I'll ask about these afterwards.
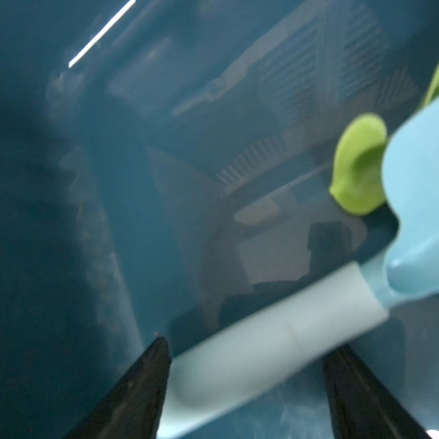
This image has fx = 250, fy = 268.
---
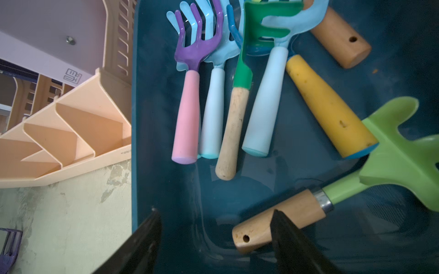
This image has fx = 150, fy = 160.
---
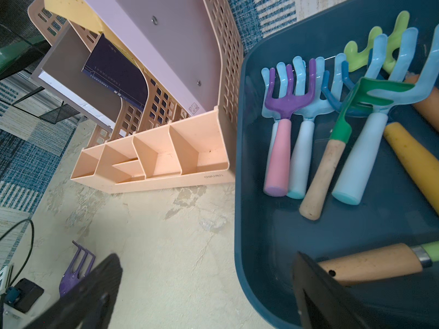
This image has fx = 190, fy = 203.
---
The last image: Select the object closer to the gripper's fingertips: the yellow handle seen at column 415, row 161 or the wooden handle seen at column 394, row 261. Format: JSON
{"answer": "wooden handle"}
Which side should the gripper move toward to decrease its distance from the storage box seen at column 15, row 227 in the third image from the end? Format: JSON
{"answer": "left"}
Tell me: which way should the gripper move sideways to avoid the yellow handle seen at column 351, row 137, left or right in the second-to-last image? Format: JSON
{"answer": "left"}
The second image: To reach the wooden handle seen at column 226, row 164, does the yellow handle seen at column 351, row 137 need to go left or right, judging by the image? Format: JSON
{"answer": "left"}
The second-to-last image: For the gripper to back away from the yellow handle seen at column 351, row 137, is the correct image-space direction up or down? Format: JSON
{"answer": "down"}
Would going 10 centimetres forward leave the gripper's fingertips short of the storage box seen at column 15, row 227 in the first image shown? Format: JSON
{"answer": false}
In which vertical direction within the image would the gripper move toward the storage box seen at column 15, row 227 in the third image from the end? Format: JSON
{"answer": "up"}
